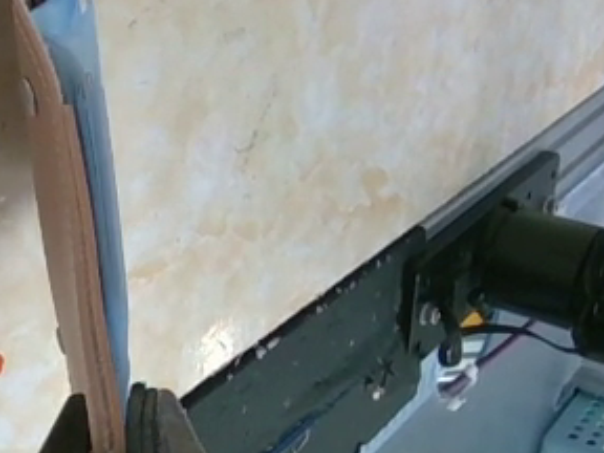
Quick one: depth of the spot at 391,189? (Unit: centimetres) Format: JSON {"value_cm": 46.6}
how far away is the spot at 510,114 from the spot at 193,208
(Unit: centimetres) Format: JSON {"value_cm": 30.2}
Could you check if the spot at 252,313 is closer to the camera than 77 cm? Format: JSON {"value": true}
